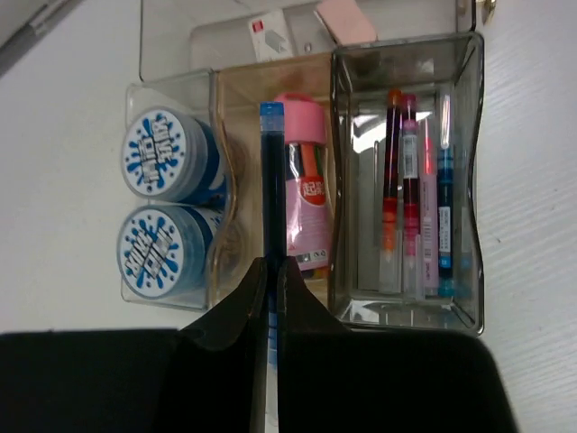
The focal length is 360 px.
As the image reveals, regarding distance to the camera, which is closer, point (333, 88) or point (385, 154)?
point (333, 88)

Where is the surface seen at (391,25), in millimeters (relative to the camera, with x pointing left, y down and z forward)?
(-75, -143, 261)

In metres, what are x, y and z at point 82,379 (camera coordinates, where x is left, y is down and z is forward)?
(0.018, 0.014, 0.031)

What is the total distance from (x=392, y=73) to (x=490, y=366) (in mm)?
232

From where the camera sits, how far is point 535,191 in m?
0.226

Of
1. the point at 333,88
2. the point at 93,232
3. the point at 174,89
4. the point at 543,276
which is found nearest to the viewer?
the point at 333,88

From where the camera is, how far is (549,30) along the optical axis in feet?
0.745

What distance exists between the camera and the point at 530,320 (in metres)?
0.224

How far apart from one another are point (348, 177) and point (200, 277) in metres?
0.126

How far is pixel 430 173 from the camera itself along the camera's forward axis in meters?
0.239

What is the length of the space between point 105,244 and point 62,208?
0.238ft

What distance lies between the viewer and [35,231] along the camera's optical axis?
1.277ft

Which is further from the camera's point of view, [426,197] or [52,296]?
[52,296]

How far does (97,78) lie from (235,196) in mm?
236

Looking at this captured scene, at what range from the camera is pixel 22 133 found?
40.6 cm

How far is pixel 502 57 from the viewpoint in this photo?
0.235 meters

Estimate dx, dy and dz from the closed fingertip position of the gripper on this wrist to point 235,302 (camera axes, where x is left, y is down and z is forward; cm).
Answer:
(0.9, 0.3, -5.4)

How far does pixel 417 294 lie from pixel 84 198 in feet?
1.092

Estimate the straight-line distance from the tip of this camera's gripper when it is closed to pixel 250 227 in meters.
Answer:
0.140

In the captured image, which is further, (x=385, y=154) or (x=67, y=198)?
(x=67, y=198)

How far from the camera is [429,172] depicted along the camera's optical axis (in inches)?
9.43

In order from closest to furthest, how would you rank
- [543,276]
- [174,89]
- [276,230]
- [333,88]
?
[276,230]
[333,88]
[543,276]
[174,89]

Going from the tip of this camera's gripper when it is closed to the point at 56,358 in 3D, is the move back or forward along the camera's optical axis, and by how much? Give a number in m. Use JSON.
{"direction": "back", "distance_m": 0.117}

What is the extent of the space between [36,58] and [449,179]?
1.507 feet

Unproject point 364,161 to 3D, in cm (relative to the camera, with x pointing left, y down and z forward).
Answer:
(-5.5, -4.3, 26.2)

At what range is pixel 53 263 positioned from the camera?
37.8 centimetres

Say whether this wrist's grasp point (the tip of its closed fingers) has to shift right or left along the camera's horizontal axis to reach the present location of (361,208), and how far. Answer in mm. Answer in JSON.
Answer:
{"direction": "right", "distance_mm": 58}
